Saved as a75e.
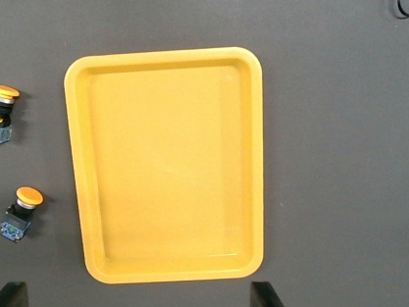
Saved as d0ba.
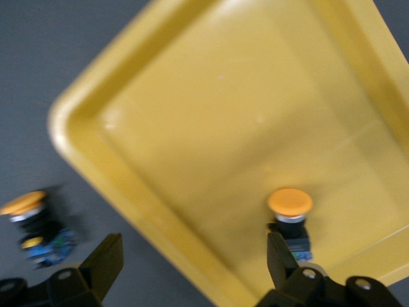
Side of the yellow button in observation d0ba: right.
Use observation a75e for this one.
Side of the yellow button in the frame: left.
